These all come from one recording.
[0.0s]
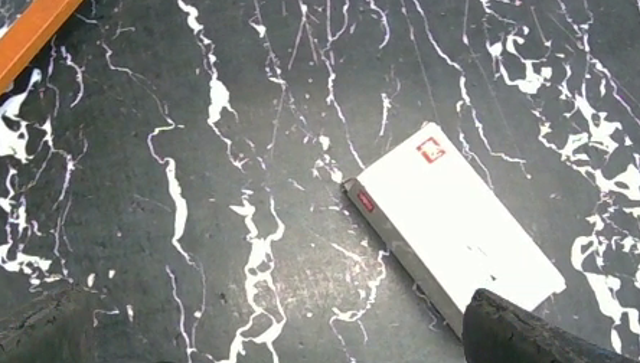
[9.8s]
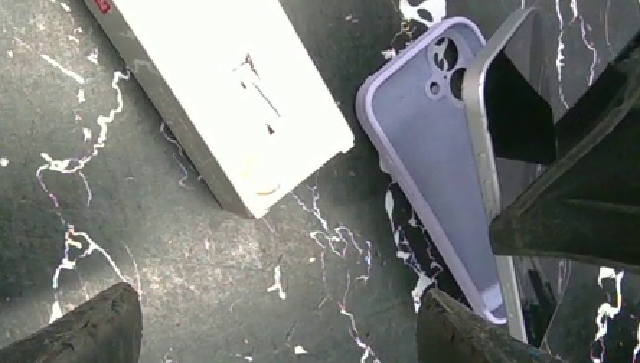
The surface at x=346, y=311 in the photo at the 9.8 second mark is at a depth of 29.9 cm.
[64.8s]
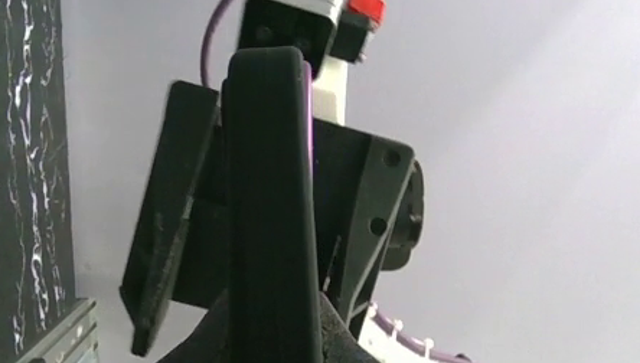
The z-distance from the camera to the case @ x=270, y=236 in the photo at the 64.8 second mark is 9.7 cm.
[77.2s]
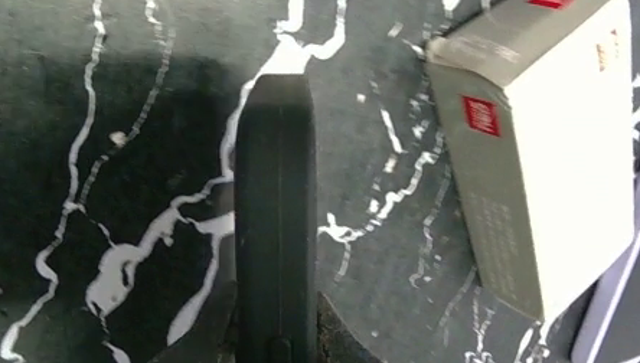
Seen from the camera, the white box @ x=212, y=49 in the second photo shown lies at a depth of 22.5 cm.
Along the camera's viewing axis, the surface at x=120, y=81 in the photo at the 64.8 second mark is 76.6 cm out.
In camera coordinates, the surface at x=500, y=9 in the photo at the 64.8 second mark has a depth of 78.5 cm.
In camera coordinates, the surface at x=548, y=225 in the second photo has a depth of 22.3 cm.
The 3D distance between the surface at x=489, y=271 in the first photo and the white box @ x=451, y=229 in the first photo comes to 2.8 cm.
